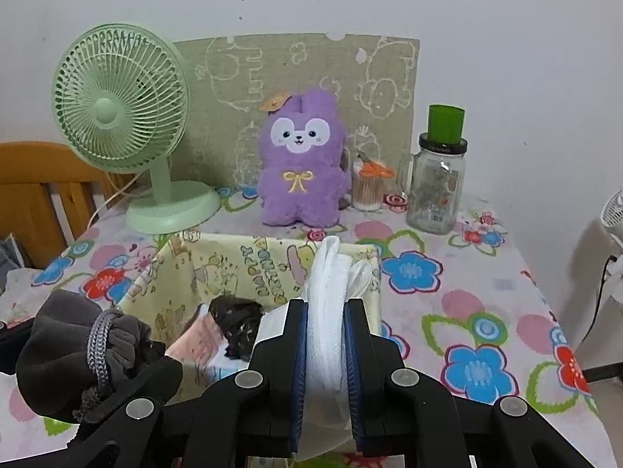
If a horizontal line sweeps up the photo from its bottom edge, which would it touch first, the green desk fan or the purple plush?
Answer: the purple plush
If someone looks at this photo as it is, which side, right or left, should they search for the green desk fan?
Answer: left
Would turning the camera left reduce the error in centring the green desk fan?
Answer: yes
